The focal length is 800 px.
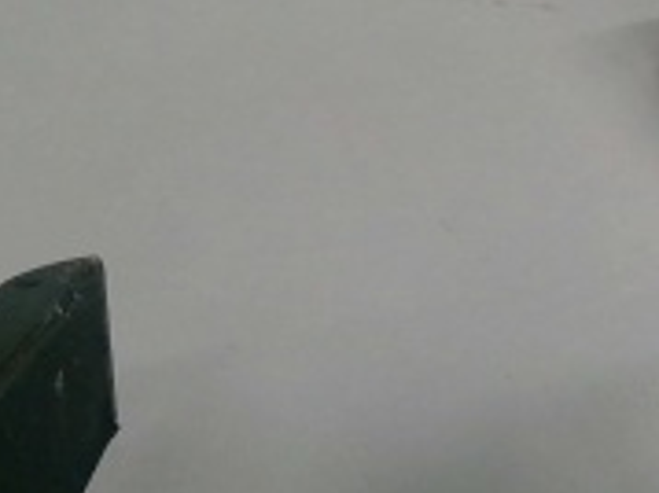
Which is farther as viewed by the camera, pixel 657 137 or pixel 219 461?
pixel 657 137

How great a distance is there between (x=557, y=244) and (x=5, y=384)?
0.635 ft

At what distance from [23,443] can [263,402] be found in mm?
123

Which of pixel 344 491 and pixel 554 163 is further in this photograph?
pixel 554 163

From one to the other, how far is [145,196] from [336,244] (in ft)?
0.196

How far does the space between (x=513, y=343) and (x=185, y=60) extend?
0.522 ft

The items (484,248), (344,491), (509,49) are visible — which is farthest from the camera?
(509,49)

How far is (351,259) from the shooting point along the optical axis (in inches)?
8.94

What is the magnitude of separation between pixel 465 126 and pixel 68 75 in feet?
0.458

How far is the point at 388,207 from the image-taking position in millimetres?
243

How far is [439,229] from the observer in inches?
9.37

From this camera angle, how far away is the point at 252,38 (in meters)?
0.304

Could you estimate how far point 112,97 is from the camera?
27.3cm

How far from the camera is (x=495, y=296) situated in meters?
0.221

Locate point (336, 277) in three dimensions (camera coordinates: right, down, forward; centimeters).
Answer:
(0.2, 0.9, 22.2)

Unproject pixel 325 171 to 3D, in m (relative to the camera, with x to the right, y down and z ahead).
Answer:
(-0.001, -0.024, 0.253)

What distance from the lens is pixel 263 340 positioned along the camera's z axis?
0.206 meters

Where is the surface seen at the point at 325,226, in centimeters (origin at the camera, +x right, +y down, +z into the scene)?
(-0.1, -0.6, 23.6)

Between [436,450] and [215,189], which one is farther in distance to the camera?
[215,189]

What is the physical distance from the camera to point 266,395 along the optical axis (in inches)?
7.63

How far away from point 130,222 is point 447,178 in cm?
9.8

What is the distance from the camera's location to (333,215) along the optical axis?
23.9cm

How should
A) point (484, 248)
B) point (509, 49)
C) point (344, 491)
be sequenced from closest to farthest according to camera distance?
point (344, 491) → point (484, 248) → point (509, 49)
